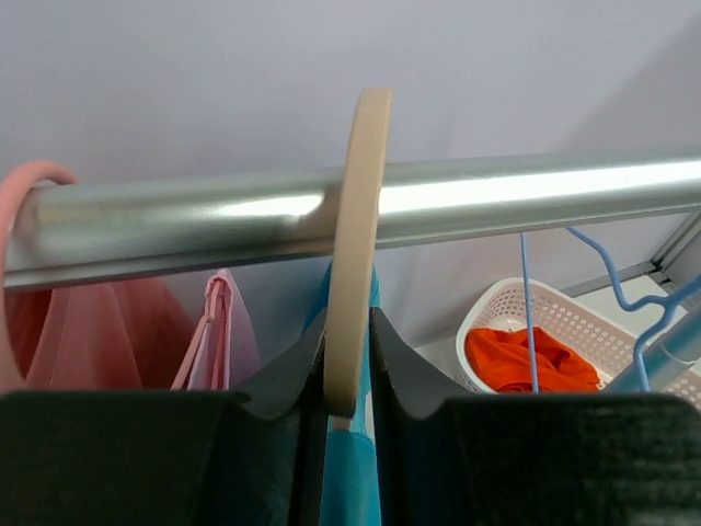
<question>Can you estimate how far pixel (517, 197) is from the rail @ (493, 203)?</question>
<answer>0.7cm</answer>
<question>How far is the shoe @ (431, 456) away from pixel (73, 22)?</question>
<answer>not in this picture</answer>
